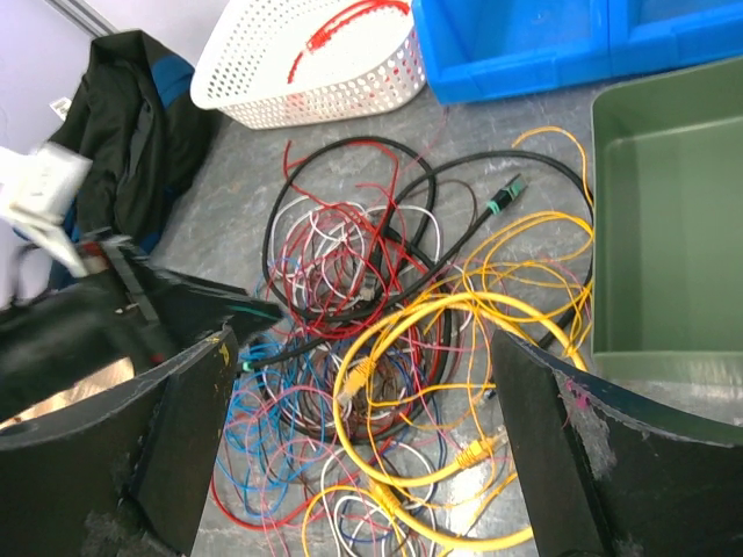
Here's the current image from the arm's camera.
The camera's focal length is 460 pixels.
1. Please estimate how far the green tray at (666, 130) lies ahead of the gripper tips along its pointing axis. Give it in centimeters. Roughly is fine. Tell me briefly.
23 cm from the fingertips.
2. Please estimate how far the white perforated plastic basket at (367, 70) lies ahead of the gripper tips along its pointing axis. Give it in centimeters. Roughly is fine. Tell me briefly.
35 cm from the fingertips.
3. teleop check: sideways distance from claw to the green tray (centimeters)? Roughly is fine. Tell me briefly.
Just about 23 cm right.
